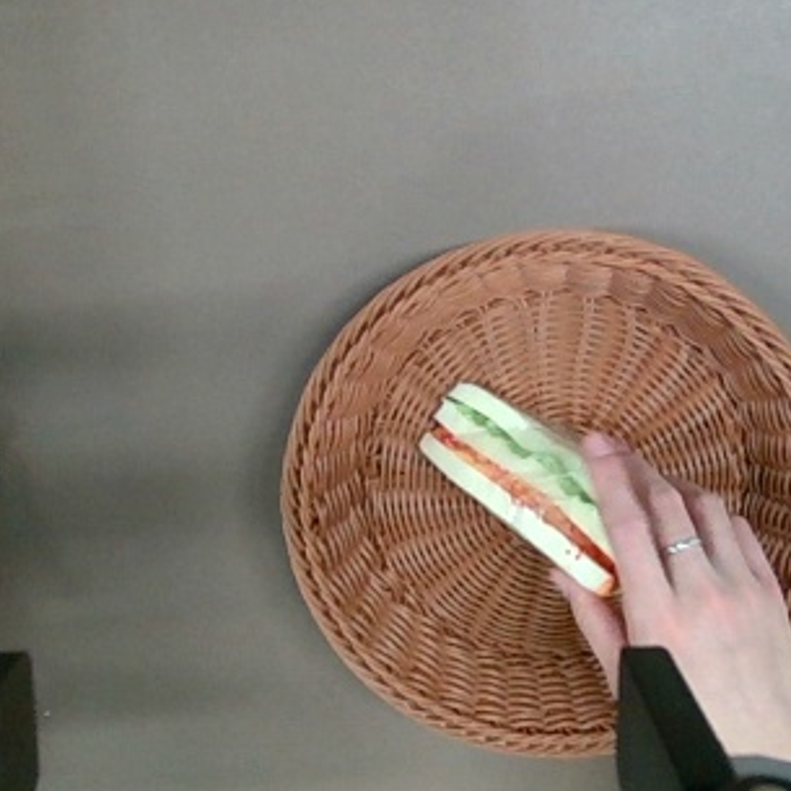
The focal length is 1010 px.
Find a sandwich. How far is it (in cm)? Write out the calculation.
Pixel: (494, 452)
Edge pixels: (442, 405), (606, 536)
Size in pixels = sqrt((606 - 442)^2 + (536 - 405)^2) = 210 px
Real size ≈ 11.4 cm
Distance = focal length * real size / size in pixels = 1010 * 11.4 / 210 = 54.8 cm
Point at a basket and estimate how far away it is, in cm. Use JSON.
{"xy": [605, 330], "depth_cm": 55.7}
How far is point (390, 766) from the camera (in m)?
0.627
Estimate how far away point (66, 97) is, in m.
0.553
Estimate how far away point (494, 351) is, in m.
0.561
